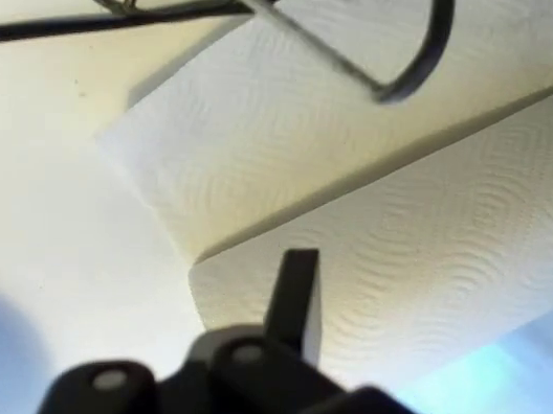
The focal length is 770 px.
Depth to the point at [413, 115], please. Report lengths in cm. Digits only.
48.1
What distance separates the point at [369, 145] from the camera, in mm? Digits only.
483
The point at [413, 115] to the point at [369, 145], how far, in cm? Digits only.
3.4
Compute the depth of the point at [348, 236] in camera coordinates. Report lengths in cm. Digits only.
43.6
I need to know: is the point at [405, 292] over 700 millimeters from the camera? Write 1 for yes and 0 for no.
0
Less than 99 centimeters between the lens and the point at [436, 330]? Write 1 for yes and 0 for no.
1
